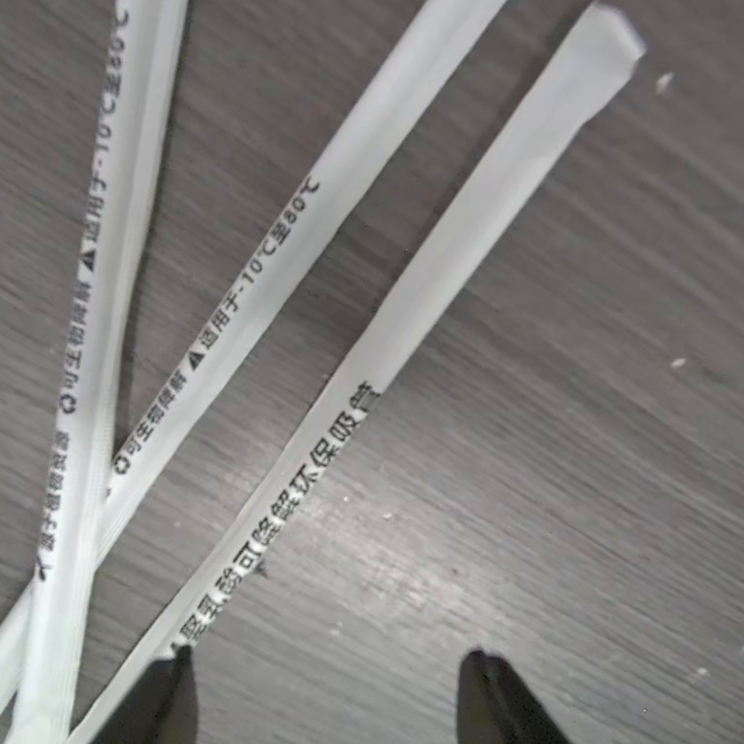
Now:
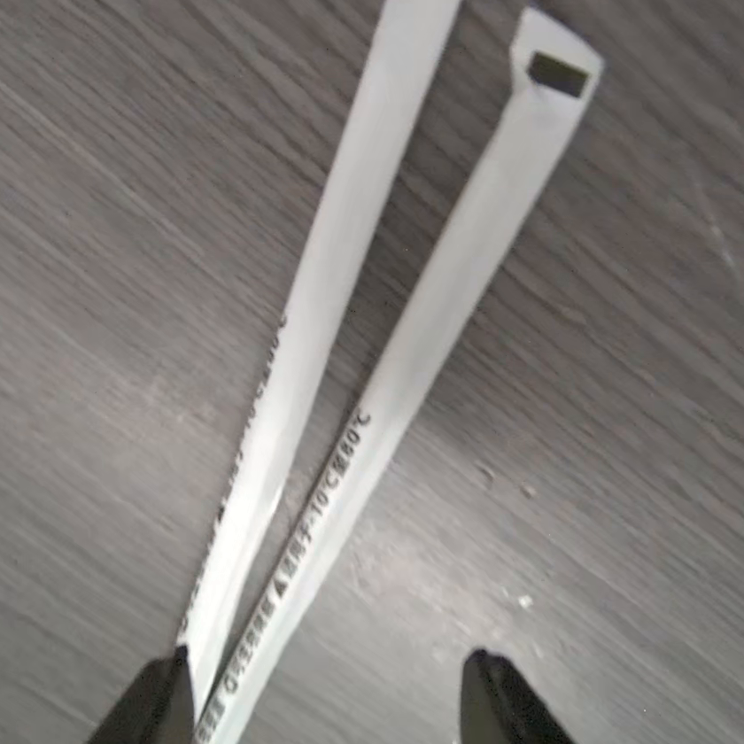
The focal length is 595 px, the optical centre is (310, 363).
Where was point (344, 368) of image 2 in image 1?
[177, 84]
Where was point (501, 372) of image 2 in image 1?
[331, 68]
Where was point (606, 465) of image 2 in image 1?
[446, 157]
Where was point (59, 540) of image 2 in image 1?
out of view
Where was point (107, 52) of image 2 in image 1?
out of view
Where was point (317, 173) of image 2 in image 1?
out of view
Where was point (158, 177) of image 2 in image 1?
out of view
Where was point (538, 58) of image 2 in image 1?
out of view
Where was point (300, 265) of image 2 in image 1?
out of view
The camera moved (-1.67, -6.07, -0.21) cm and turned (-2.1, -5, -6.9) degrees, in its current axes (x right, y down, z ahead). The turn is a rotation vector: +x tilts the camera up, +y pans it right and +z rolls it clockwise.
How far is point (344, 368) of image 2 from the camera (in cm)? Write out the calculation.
Match in image 1: (177, 84)
Lens distortion: small, but non-square pixels can throw off triangulation
Estimated depth ≈ 12.2 cm
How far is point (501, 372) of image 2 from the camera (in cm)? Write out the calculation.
Match in image 1: (331, 68)
Lens distortion: small, but non-square pixels can throw off triangulation
Estimated depth ≈ 12.0 cm
